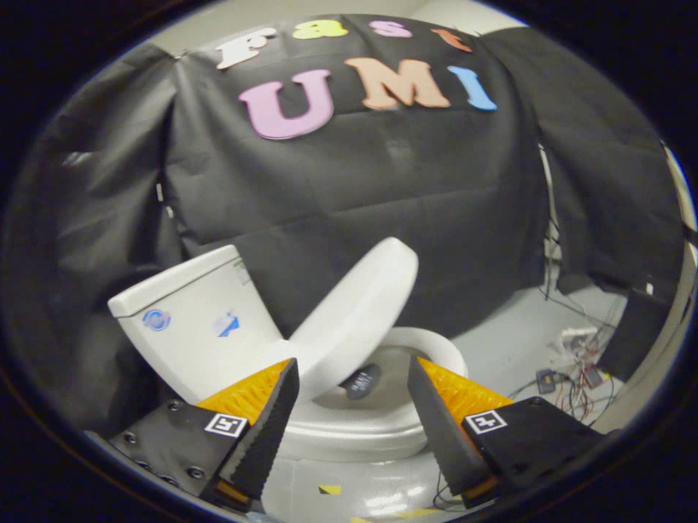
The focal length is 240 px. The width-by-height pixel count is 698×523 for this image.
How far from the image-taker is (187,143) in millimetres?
600

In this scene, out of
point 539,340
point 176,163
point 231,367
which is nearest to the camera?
point 231,367

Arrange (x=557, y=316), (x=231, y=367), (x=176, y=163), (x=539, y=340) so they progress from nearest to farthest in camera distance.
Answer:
(x=231, y=367) < (x=176, y=163) < (x=539, y=340) < (x=557, y=316)

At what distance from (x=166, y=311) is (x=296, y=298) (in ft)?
1.583

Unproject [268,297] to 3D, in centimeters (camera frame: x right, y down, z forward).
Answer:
(-26.7, 13.5, 75.2)

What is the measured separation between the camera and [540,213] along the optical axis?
2.611ft

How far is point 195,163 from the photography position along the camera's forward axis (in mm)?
627

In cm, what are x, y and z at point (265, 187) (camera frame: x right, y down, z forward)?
(-26.3, -27.1, 68.7)

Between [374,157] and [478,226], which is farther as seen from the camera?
[478,226]

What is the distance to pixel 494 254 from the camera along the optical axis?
0.807m

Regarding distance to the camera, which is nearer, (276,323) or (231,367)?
(231,367)

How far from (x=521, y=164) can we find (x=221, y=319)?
3.824ft

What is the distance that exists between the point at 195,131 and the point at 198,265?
2.075ft

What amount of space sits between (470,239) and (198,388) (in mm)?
910

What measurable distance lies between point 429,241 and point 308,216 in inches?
15.78

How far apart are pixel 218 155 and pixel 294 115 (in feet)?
0.969

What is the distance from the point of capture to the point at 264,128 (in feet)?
2.085

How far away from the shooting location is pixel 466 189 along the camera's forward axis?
0.720 metres

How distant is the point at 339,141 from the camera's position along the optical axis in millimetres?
665

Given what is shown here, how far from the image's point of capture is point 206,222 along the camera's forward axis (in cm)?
67.1

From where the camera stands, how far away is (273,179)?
0.684 m

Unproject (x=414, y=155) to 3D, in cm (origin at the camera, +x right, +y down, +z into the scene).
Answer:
(21.0, -39.8, 68.6)

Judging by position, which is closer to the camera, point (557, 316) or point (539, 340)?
point (539, 340)
